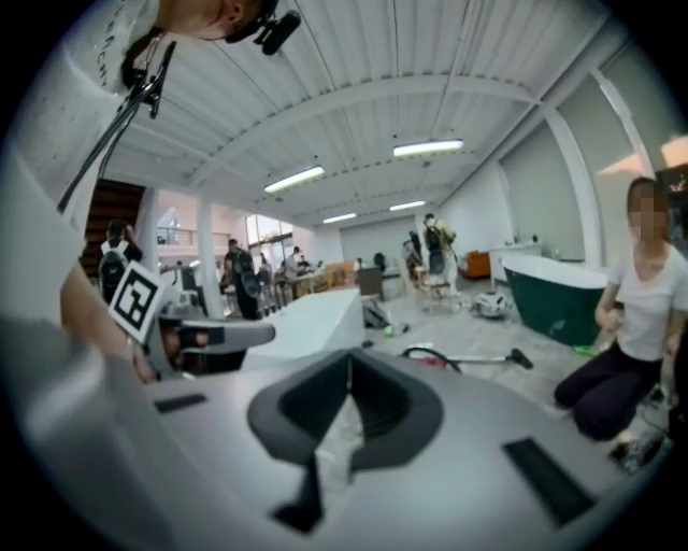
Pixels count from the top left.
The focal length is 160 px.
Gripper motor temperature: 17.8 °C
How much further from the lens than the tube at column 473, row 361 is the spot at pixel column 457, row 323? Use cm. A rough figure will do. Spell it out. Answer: seventy centimetres
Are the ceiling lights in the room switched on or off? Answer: Switched on
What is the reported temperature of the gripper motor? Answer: 17.8 °C
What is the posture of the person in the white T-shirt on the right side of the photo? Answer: Kneeling
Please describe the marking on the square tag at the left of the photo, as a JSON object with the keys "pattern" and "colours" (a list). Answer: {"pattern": "fiducial marker", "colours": ["black", "white"]}
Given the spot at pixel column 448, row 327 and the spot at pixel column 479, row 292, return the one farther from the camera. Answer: the spot at pixel column 479, row 292
